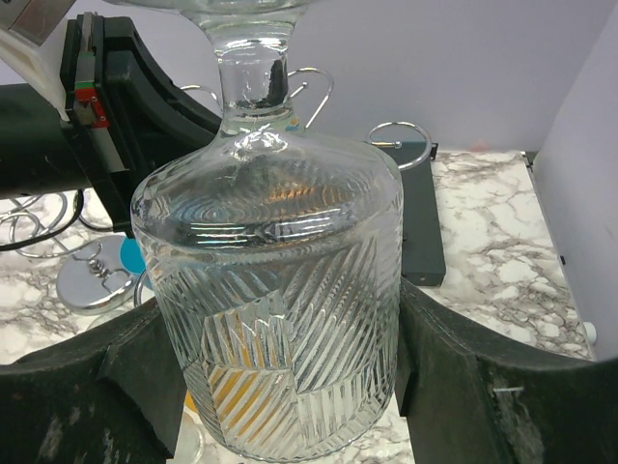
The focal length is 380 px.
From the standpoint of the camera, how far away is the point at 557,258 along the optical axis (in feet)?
1.96

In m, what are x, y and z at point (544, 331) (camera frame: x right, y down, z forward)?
(0.328, 0.136, 0.529)

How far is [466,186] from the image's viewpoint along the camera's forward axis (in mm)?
700

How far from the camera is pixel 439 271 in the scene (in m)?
0.55

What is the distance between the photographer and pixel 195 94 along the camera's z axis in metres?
0.72

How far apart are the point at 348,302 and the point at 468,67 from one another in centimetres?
67.0

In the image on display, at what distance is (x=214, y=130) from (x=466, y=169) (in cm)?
61.4

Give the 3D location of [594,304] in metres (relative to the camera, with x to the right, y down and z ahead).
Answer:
(0.419, 0.104, 0.554)

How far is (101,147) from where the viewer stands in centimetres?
17.9

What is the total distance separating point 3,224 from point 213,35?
87.3 centimetres

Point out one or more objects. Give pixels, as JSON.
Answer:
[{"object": "wine glass", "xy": [275, 291]}]

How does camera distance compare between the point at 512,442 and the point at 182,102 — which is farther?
the point at 182,102

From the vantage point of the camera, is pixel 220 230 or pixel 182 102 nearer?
pixel 220 230

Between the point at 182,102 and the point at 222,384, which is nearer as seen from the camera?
the point at 222,384

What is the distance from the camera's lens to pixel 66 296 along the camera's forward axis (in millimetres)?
598

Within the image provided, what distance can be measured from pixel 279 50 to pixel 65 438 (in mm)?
83

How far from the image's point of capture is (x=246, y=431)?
3.65 inches

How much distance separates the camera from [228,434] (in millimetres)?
95
